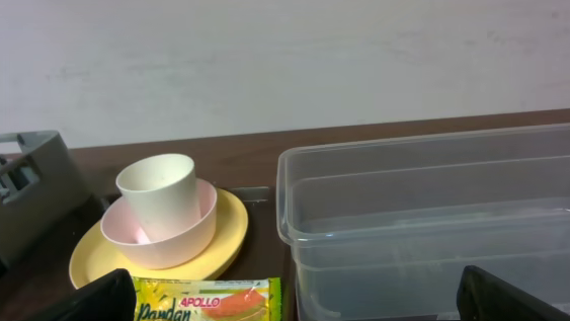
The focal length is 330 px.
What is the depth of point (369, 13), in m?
0.52
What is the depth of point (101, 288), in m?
0.09
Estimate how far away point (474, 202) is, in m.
0.35
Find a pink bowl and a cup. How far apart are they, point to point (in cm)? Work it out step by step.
Pink bowl: at (161, 254), depth ≈ 31.4 cm
Cup: at (154, 192), depth ≈ 29.5 cm
Offset across the image ≈ 6.0 cm
Depth offset = 31.4 − 29.5 = 1.9 cm
Distance = √(offset across the image² + depth offset²) = √(6.0² + 1.9²) = 6.3 cm
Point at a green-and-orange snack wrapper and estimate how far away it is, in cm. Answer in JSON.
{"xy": [178, 305], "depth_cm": 26.9}
